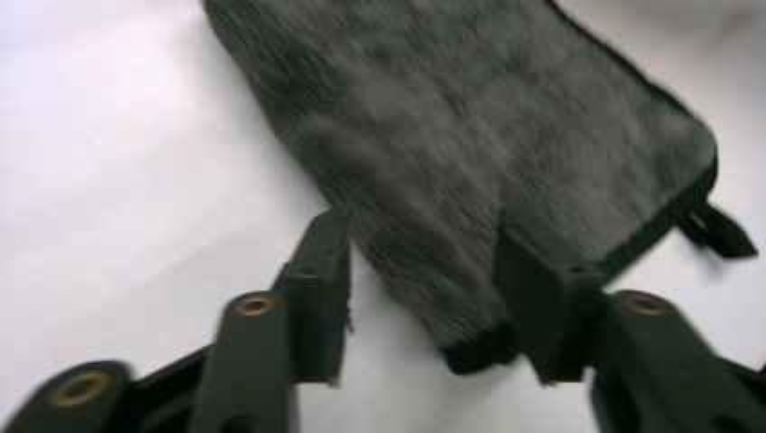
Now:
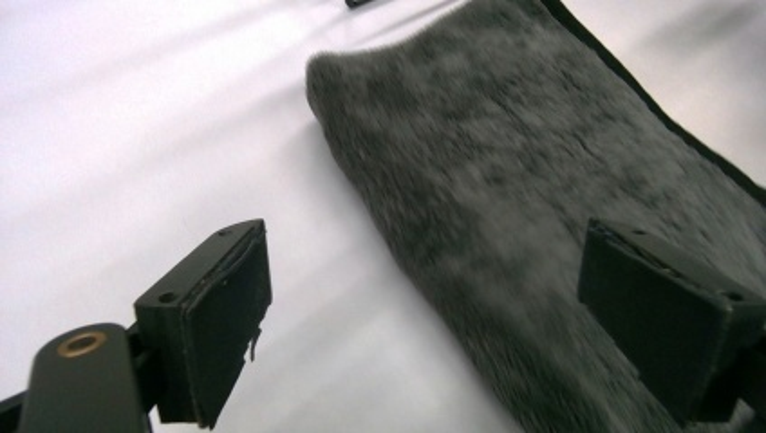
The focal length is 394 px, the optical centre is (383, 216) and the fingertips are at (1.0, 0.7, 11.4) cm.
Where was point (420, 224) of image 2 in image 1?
[288, 82]
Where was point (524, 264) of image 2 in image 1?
[396, 125]
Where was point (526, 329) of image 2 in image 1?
[385, 175]
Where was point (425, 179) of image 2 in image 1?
[298, 43]
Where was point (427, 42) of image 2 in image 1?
out of view
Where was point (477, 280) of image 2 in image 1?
[345, 137]
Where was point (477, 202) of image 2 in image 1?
[355, 71]
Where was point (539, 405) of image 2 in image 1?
[389, 241]
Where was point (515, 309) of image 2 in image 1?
[378, 159]
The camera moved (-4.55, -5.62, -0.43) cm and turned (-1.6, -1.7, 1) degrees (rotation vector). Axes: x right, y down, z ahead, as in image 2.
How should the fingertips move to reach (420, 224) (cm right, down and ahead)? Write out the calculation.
Match in image 1: (288, 82)
Lens distortion: small
With the camera's turn undone = (288, 82) rotated by (1.6, 1.7, -1) degrees = (297, 72)
Disparity in y = 72 − 224 = -152 px
Pixels from centre = 72 − 216 = -144 px
Depth = (focal length × move down − pixels from centre × move ahead) / disparity = (394 × (-5.62) − (-144) × (-0.43)) / (-152) = (-2214.28 − 61.92) / (-152) = -2276.2 / (-152) = 15.0 cm
Right of the camera = (x − centre x) × depth / focal length = (420 − 383) × 15.0 / 394 = 1.4 cm
Down from the camera = (y − centre y) × depth / focal length = (224 − 216) × 15.0 / 394 = 0.3 cm
From the fingertips = (right, down, depth) − fingertips = (1.4, 0.3, 15.0) − (1.0, 0.7, 11.4) = (0.4, -0.4, 3.6) cm
Between the fingers? no
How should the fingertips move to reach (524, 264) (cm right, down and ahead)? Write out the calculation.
Match in image 1: (396, 125)
Lens distortion: small
With the camera's turn undone = (396, 125) rotated by (1.6, 1.7, -1) degrees = (406, 113)
Disparity in y = 113 − 264 = -151 px
Pixels from centre = 113 − 216 = -103 px
Depth = (focal length × move down − pixels from centre × move ahead) / disparity = (394 × (-5.62) − (-103) × (-0.43)) / (-151) = (-2214.28 − 44.29) / (-151) = -2258.57 / (-151) = 15.0 cm
Right of the camera = (x − centre x) × depth / focal length = (524 − 383) × 15.0 / 394 = 5.4 cm
Down from the camera = (y − centre y) × depth / focal length = (264 − 216) × 15.0 / 394 = 1.8 cm
From the fingertips = (right, down, depth) − fingertips = (5.4, 1.8, 15.0) − (1.0, 0.7, 11.4) = (4.4, 1.1, 3.6) cm
Between the fingers? no
